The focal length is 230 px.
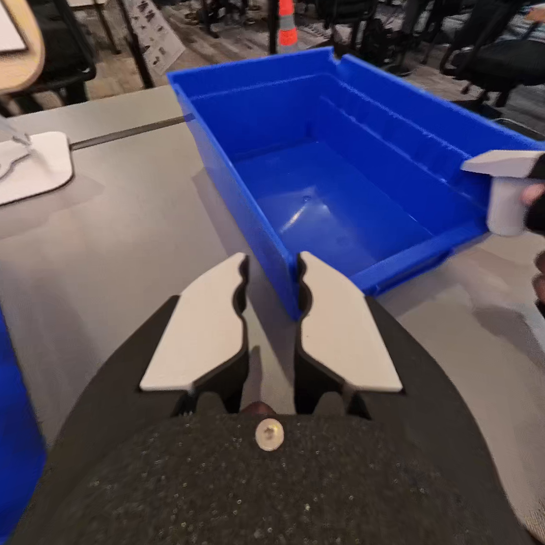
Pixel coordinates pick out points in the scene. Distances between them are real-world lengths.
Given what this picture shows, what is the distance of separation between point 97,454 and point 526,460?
0.787 feet

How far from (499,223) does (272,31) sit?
115.08 inches

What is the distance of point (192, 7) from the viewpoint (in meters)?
3.885

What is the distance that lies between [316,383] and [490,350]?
205 mm

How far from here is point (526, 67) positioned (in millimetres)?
1193

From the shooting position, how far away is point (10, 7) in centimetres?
20.2

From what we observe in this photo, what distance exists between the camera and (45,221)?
27.6 centimetres

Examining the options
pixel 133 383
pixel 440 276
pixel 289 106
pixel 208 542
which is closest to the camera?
pixel 208 542

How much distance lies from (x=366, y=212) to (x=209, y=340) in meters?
0.255

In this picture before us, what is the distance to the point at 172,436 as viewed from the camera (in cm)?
4.9

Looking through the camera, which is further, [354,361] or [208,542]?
[354,361]

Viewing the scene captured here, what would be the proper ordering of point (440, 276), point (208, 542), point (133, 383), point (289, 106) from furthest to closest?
point (289, 106), point (440, 276), point (133, 383), point (208, 542)

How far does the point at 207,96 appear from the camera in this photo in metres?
0.271

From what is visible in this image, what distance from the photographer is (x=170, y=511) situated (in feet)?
0.130

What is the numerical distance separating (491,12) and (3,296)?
6.976 ft

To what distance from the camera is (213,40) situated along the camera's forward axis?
3.084m

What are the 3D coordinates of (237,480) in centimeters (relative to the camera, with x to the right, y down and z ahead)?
(-0.6, 3.8, 4.3)

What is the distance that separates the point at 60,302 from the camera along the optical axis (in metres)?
0.218

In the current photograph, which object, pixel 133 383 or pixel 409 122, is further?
pixel 409 122

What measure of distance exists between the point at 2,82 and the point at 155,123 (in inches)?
8.47

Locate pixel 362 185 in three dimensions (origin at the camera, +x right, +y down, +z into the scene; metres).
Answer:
(0.116, -0.113, 0.300)

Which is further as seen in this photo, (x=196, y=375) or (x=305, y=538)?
(x=196, y=375)

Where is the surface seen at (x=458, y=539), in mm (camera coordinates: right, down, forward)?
(30, 42, 37)
